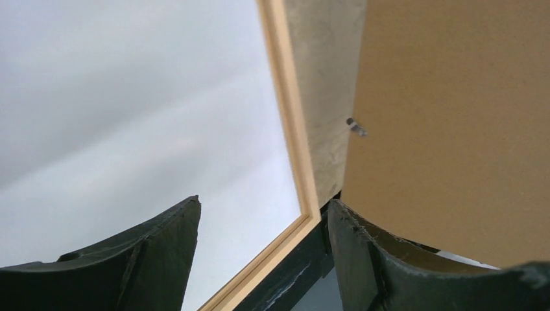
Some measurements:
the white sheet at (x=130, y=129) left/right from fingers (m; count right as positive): -0.100
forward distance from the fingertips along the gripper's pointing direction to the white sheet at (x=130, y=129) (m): 0.068
